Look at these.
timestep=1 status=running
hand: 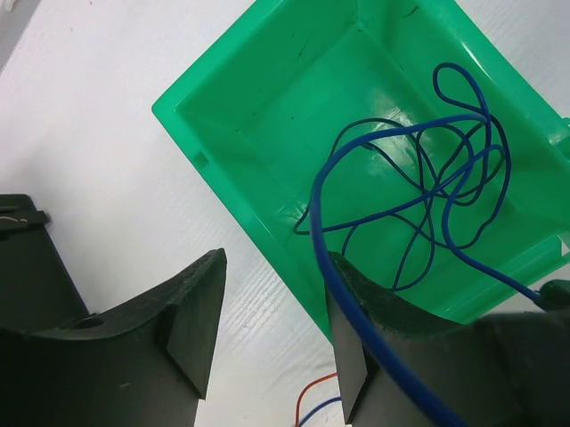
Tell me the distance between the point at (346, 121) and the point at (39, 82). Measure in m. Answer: 0.237
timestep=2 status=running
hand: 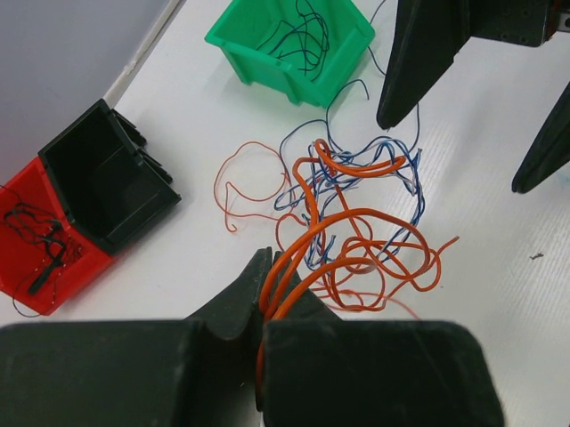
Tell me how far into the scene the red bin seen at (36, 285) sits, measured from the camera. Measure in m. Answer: 0.439
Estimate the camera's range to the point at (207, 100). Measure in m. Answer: 0.520
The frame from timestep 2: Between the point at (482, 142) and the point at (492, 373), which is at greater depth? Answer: point at (482, 142)
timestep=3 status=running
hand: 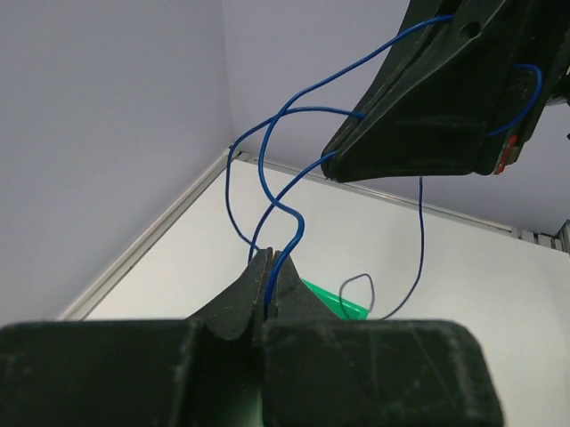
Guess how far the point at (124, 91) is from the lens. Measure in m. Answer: 0.519
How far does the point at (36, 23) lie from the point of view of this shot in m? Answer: 0.383
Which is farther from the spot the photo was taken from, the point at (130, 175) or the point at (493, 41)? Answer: point at (130, 175)
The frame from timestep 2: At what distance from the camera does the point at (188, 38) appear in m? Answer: 0.574
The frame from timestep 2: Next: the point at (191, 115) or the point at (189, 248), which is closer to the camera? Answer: point at (189, 248)
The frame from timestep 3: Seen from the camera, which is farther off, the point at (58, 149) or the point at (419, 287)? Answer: point at (419, 287)
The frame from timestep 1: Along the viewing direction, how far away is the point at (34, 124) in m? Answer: 0.270
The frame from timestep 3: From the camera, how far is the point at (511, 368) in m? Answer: 0.483
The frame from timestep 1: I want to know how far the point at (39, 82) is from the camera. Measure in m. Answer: 0.264
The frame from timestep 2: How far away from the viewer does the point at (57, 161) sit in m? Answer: 0.483
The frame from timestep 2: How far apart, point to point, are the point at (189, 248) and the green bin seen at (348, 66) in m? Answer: 0.307
